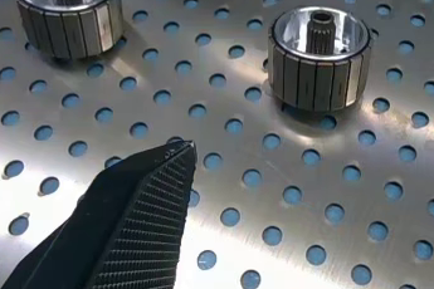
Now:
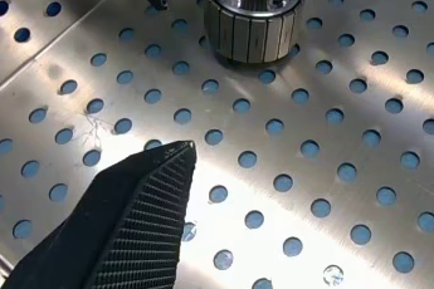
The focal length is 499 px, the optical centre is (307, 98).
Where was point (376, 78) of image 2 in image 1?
[201, 58]
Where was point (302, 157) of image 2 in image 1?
[132, 139]
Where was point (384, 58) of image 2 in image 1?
[207, 39]
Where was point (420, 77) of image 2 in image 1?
[241, 51]
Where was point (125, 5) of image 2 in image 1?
out of view
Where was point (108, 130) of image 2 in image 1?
out of view
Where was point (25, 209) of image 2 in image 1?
out of view
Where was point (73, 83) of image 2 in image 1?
out of view
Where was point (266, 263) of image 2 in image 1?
hidden
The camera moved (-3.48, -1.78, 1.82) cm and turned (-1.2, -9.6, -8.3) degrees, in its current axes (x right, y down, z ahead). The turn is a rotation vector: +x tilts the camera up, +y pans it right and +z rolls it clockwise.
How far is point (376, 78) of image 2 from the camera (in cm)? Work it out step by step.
Match in image 1: (201, 58)
Lens distortion: small
Corrected for the turn = (201, 58) rotated by (1.2, 9.6, 8.3) degrees = (293, 40)
Parallax in x = 293 - 376 = -83 px
Pixels from centre = 293 - 307 = -14 px
Depth = (focal length · move right - pixels from centre · move ahead) / parallax = (499 · (-3.48) - (-14) · 1.82) / (-83) = (-1736.52 - (-25.48)) / (-83) = -1711.04 / (-83) = 20.6 cm
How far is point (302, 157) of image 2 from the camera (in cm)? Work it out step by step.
Match in image 1: (132, 139)
Lens distortion: small
Corrected for the turn = (132, 139) rotated by (1.2, 9.6, 8.3) degrees = (218, 108)
Parallax in x = 218 - 302 = -84 px
Pixels from centre = 218 - 307 = -89 px
Depth = (focal length · move right - pixels from centre · move ahead) / parallax = (499 · (-3.48) - (-89) · 1.82) / (-84) = (-1736.52 - (-161.98)) / (-84) = -1574.54 / (-84) = 18.7 cm
